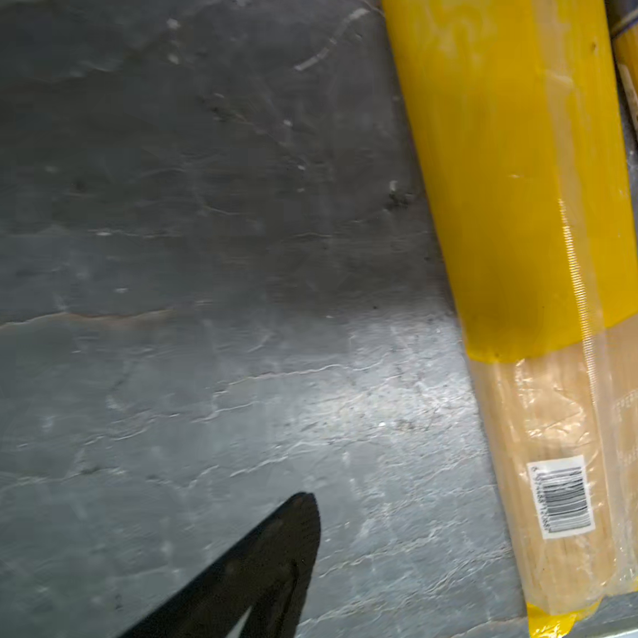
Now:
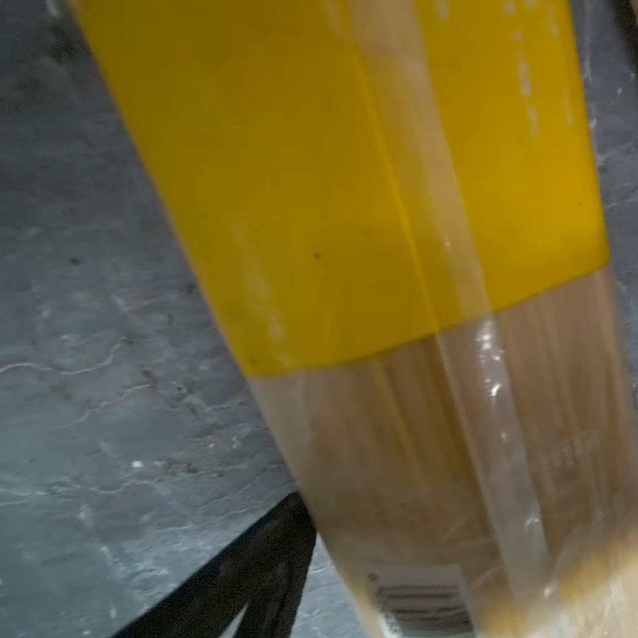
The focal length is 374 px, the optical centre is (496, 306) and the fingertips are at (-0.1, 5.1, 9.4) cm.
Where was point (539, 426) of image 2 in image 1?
[617, 385]
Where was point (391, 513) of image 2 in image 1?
[548, 431]
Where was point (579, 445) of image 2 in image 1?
[632, 396]
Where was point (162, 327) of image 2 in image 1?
[412, 342]
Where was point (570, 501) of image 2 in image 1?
[628, 426]
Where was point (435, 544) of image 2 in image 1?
[570, 446]
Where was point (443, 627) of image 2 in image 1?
[569, 493]
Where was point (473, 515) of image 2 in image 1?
[591, 430]
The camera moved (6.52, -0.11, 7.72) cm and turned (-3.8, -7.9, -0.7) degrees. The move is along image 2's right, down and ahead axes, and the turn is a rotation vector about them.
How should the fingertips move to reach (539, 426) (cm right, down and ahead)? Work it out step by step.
Same point in image 1: (617, 385)
Lens distortion: small
Corrected for the turn = (617, 385) rotated by (3.8, 7.9, 0.7) degrees = (674, 365)
Parallax in x = 674 - 539 = 135 px
Pixels from centre = 674 - 496 = 178 px
Depth = (focal length * move right - pixels from centre * move ahead) / parallax = (374 * 6.52 - 178 * 7.72) / 135 = (2438.48 - 1374.16) / 135 = 1064.32 / 135 = 7.9 cm
Right of the camera = (x - centre x) * depth / focal length = (539 - 496) * 7.9 / 374 = 0.9 cm
Down from the camera = (y - centre y) * depth / focal length = (426 - 306) * 7.9 / 374 = 2.5 cm
From the fingertips = (right, down, depth) - fingertips = (0.9, 2.5, 7.9) - (-0.1, 5.1, 9.4) = (1.0, -2.6, -1.5) cm
Between the fingers? no
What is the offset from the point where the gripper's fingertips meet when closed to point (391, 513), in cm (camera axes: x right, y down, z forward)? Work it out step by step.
Same point in image 1: (548, 431)
Lens distortion: small
Corrected for the turn = (548, 431) rotated by (3.8, 7.9, 0.7) degrees = (599, 408)
Parallax in x = 599 - 391 = 208 px
Pixels from centre = 599 - 496 = 103 px
Depth = (focal length * move right - pixels from centre * move ahead) / parallax = (374 * 6.52 - 103 * 7.72) / 208 = (2438.48 - 795.16) / 208 = 1643.32 / 208 = 7.9 cm
Right of the camera ~ -2.2 cm
Down from the camera ~ 4.1 cm
From the fingertips = (right, down, depth) - fingertips = (-2.2, 4.1, 7.9) - (-0.1, 5.1, 9.4) = (-2.1, -1.0, -1.5) cm
Between the fingers? maybe
